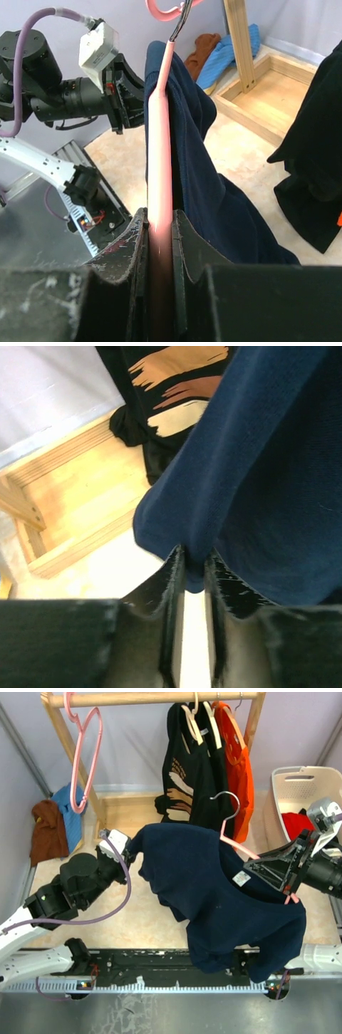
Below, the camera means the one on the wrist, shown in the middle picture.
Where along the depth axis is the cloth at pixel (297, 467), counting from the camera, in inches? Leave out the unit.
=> 5.3
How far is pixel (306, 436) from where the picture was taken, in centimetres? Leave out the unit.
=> 12.3
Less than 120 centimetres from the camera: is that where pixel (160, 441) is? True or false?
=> True
